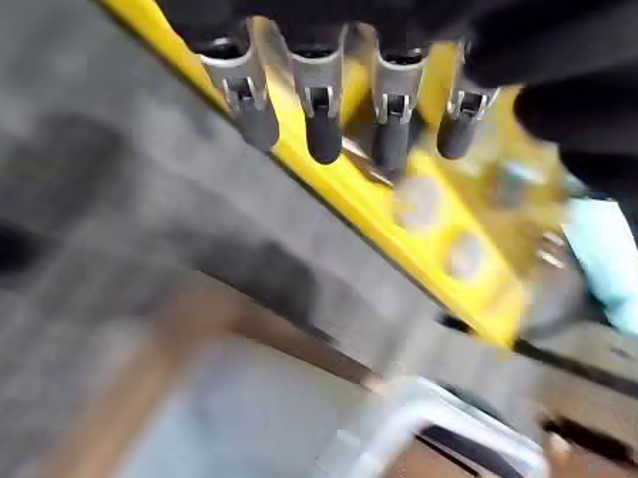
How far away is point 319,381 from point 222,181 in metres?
0.372

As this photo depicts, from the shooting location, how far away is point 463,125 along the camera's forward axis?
0.553 ft

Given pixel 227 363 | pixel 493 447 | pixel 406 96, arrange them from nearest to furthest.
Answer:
1. pixel 406 96
2. pixel 493 447
3. pixel 227 363

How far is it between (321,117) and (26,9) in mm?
528

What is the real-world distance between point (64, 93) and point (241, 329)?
0.347 meters

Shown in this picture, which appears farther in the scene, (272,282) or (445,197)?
(272,282)

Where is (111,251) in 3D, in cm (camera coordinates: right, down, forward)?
(-27.3, 1.8, 63.3)

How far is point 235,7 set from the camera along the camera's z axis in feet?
0.329

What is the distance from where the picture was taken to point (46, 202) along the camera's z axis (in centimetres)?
58.8

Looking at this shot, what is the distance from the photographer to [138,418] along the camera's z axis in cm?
63.2

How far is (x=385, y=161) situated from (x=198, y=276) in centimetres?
55.0

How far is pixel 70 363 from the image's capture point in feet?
2.074

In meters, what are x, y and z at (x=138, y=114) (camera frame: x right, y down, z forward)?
(-0.228, -0.158, 0.620)

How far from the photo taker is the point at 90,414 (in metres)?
0.657

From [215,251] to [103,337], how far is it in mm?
192

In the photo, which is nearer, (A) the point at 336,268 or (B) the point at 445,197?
(B) the point at 445,197

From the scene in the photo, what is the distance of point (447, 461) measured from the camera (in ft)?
1.042

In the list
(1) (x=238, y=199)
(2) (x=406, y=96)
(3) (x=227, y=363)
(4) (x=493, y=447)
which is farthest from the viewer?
(1) (x=238, y=199)

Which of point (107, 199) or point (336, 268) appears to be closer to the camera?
point (107, 199)

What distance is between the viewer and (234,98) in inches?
6.02

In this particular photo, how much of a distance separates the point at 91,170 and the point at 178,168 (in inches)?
4.07

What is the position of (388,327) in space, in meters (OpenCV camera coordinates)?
(0.147, 0.189, 0.925)

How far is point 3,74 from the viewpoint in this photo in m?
0.547
